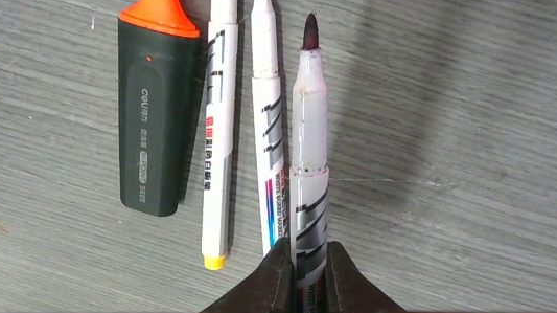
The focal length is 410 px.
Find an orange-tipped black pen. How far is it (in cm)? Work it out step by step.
Pixel: (159, 40)
Endpoints: (119, 79), (192, 79)
Size in pixels = 192 − 119 = 73 px
Physical size ≈ 2.6 cm
Depth = focal length × physical size ÷ size in pixels = 410 × 2.6 ÷ 73 = 14.6 cm
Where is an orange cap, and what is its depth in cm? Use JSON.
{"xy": [157, 12], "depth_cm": 13.1}
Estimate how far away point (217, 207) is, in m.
0.164
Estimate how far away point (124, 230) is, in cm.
18.8
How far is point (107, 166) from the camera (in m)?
0.175
